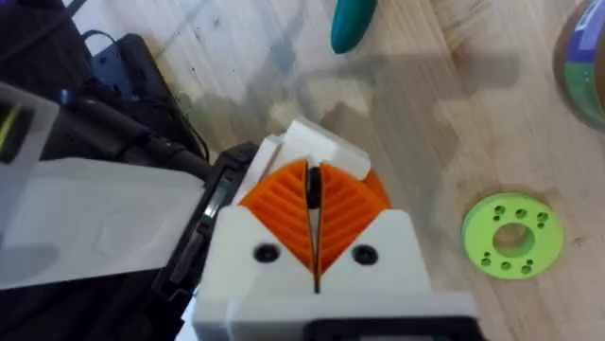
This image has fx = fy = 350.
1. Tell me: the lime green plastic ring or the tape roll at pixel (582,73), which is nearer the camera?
The tape roll
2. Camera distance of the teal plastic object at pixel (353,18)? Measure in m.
About 0.315 m
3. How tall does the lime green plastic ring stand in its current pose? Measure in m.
About 0.020 m
